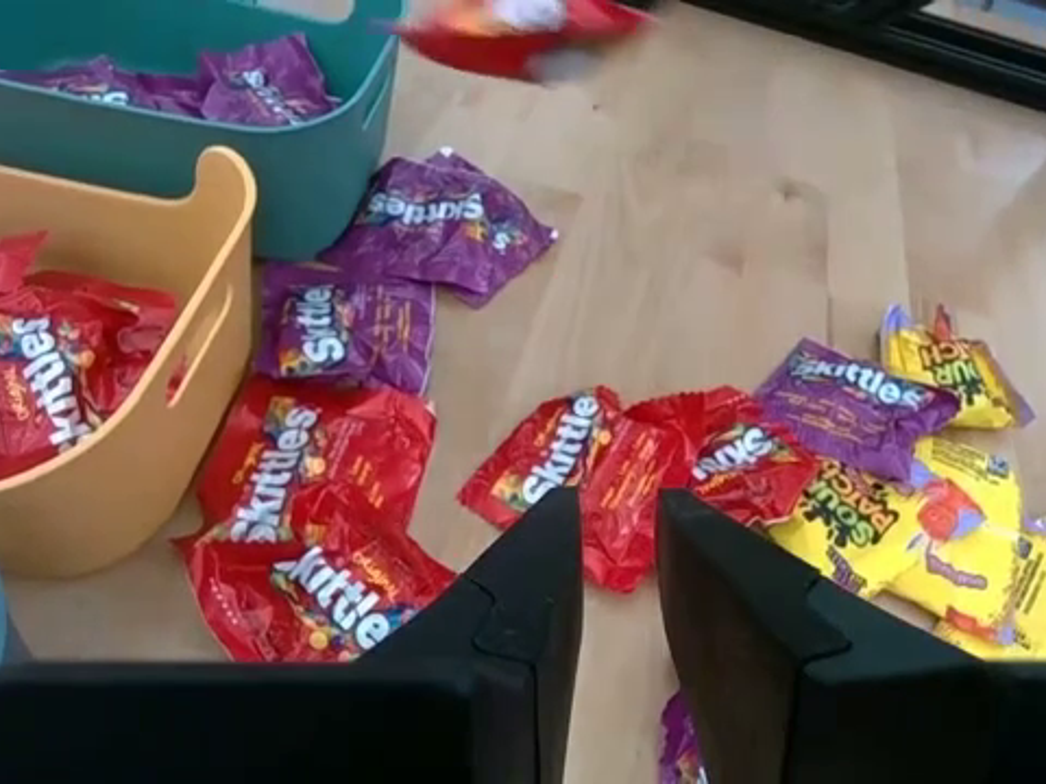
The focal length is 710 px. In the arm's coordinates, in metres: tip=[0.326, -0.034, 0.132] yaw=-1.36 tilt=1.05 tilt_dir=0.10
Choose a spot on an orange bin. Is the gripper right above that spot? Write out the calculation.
Orange bin: pixel (62, 519)
Spot straight below the gripper: (512, 744)
Offset right in the picture ~ -0.124 m
Offset up in the picture ~ 0.035 m
Picture right, in the arm's axes = (cos(yaw), sin(yaw)) = (cos(-1.36), sin(-1.36)) = (0.209, -0.978)
Picture up, in the arm's axes = (-sin(yaw), cos(yaw)) = (0.978, 0.209)
Move = offset right * picture right + offset up * picture up = -0.124 * (0.209, -0.978) + 0.035 * (0.978, 0.209) = (0.008, 0.129) m
New position = tip + move = (0.326, -0.034) + (0.008, 0.129) = (0.334, 0.095) m
Distance to move = sqrt(0.008**2 + 0.129**2) = 0.129 m
Lined up (within 0.02 m)? 0.129 >= 0.02, so no
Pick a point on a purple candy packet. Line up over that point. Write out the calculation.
Purple candy packet: pixel (859, 412)
Spot straight below the gripper: (512, 744)
Offset right in the picture ~ 0.139 m
Offset up in the picture ~ 0.132 m
Picture right, in the arm's axes = (cos(yaw), sin(yaw)) = (cos(-1.36), sin(-1.36)) = (0.209, -0.978)
Picture up, in the arm's axes = (-sin(yaw), cos(yaw)) = (0.978, 0.209)
Move = offset right * picture right + offset up * picture up = 0.139 * (0.209, -0.978) + 0.132 * (0.978, 0.209) = (0.158, -0.108) m
New position = tip + move = (0.326, -0.034) + (0.158, -0.108) = (0.484, -0.142) m
Distance to move = sqrt(0.158**2 + (-0.108)**2) = 0.191 m
Lined up already (within 0.02 m)? 0.191 >= 0.02, so no
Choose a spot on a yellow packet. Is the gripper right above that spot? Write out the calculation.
Yellow packet: pixel (933, 358)
Spot straight below the gripper: (512, 744)
Offset right in the picture ~ 0.184 m
Offset up in the picture ~ 0.167 m
Picture right, in the arm's axes = (cos(yaw), sin(yaw)) = (cos(-1.36), sin(-1.36)) = (0.209, -0.978)
Picture up, in the arm's axes = (-sin(yaw), cos(yaw)) = (0.978, 0.209)
Move = offset right * picture right + offset up * picture up = 0.184 * (0.209, -0.978) + 0.167 * (0.978, 0.209) = (0.202, -0.145) m
New position = tip + move = (0.326, -0.034) + (0.202, -0.145) = (0.528, -0.179) m
Distance to move = sqrt(0.202**2 + (-0.145)**2) = 0.249 m
Lined up (within 0.02 m)? 0.249 >= 0.02, so no
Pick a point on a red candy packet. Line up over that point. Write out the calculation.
Red candy packet: pixel (323, 447)
Spot straight below the gripper: (512, 744)
Offset right in the picture ~ -0.074 m
Offset up in the picture ~ 0.092 m
Picture right, in the arm's axes = (cos(yaw), sin(yaw)) = (cos(-1.36), sin(-1.36)) = (0.209, -0.978)
Picture up, in the arm's axes = (-sin(yaw), cos(yaw)) = (0.978, 0.209)
Move = offset right * picture right + offset up * picture up = -0.074 * (0.209, -0.978) + 0.092 * (0.978, 0.209) = (0.075, 0.092) m
New position = tip + move = (0.326, -0.034) + (0.075, 0.092) = (0.401, 0.058) m
Distance to move = sqrt(0.075**2 + 0.092**2) = 0.119 m
Lined up already (within 0.02 m)? 0.119 >= 0.02, so no
